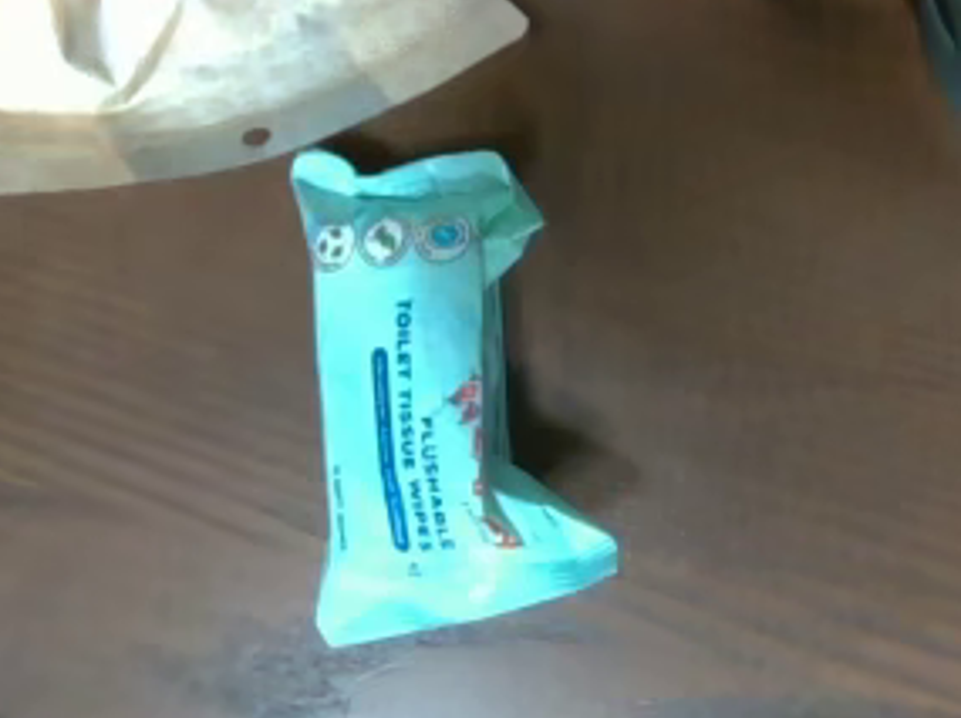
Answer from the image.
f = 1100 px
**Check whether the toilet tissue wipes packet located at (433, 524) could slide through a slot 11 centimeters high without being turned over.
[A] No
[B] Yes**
[B]

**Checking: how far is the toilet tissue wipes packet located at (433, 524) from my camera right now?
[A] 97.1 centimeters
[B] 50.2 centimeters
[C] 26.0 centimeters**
[C]

